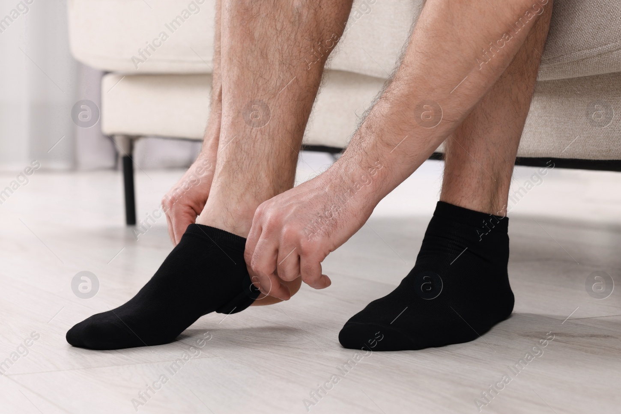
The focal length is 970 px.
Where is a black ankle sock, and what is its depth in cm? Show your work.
Position in the image: (176, 294)
Endpoints: (77, 346), (245, 248)
Size in pixels = √((245 − 77)² + (346 − 248)²) = 194 px
Physical size ≈ 20.0 cm
Depth = focal length × physical size / size in pixels = 970 × 20.0 / 194 = 100.0 cm
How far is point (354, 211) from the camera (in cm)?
98.8
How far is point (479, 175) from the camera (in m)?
1.074
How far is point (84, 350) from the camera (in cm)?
97.2
